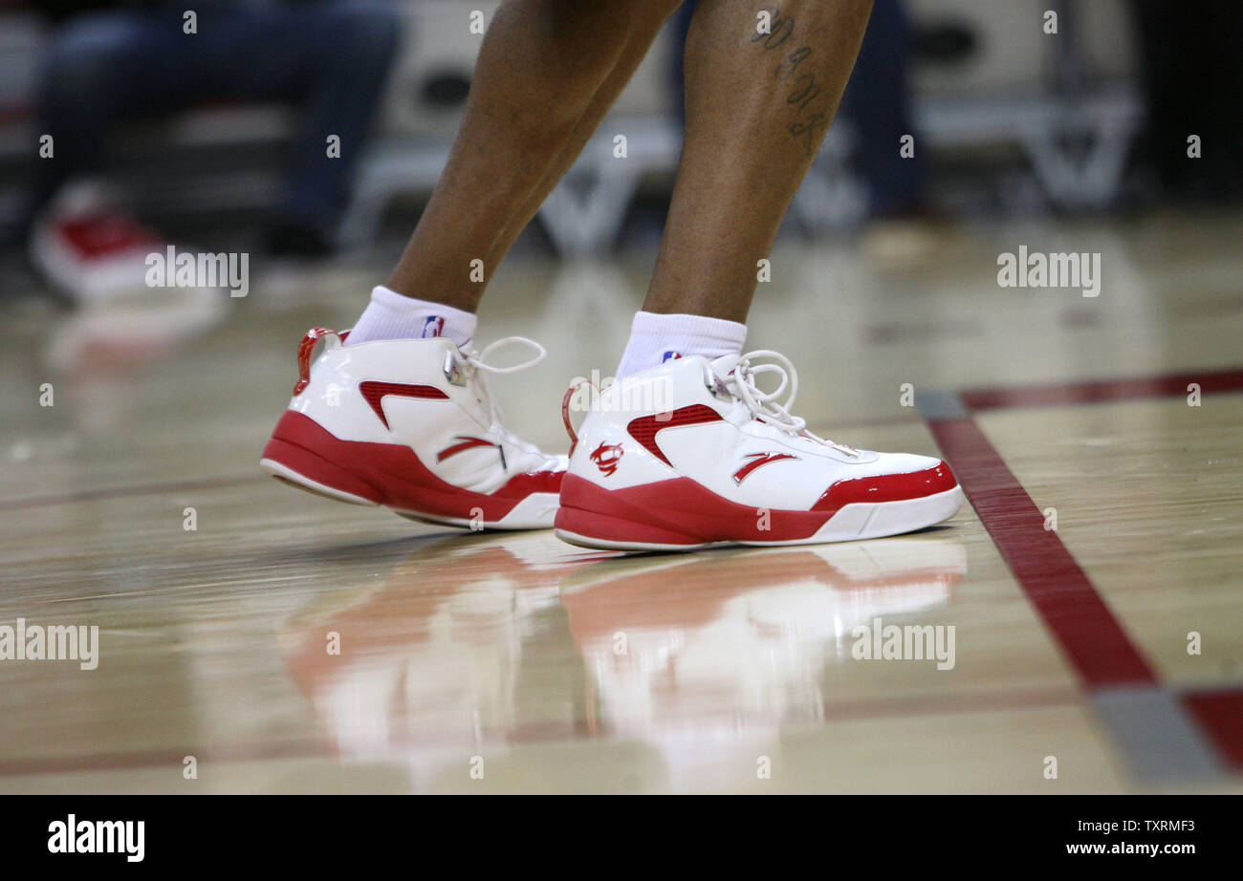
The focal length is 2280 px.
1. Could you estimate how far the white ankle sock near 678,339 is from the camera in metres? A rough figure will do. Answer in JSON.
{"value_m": 1.8}
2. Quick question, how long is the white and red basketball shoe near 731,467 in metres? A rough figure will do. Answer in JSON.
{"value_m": 0.3}
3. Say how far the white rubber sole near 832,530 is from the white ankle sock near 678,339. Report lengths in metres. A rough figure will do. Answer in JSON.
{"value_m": 0.2}
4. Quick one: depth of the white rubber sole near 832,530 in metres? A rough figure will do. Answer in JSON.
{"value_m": 1.8}
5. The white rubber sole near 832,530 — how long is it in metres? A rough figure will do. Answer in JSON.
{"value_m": 0.3}
